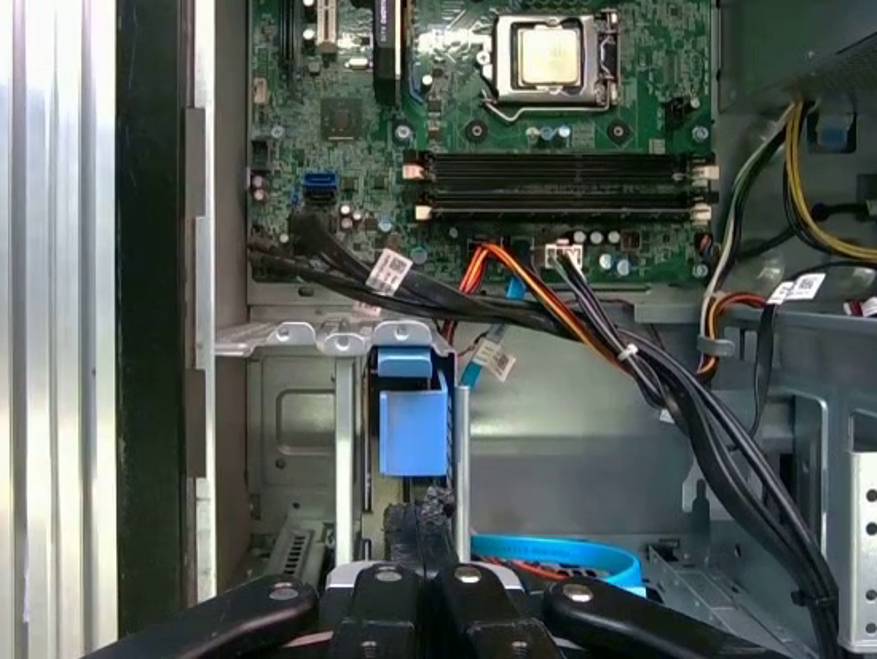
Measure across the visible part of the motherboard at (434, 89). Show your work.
Real span ~ 24.3 cm
Edge pixels: (251, 89), (710, 89)
Span in the image = 710 - 251 = 459 px
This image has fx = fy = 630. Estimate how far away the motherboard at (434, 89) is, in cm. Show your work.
Distance from the camera = focal length * real span / span in the image = 630 * 24.3 / 459 = 33.4 cm
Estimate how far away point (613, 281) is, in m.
0.33
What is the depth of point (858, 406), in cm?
22.9
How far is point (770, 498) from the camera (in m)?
0.24
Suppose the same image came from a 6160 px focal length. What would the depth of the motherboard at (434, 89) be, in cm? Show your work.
Distance from the camera = focal length * real span / span in the image = 6160 * 24.3 / 459 = 326.1 cm
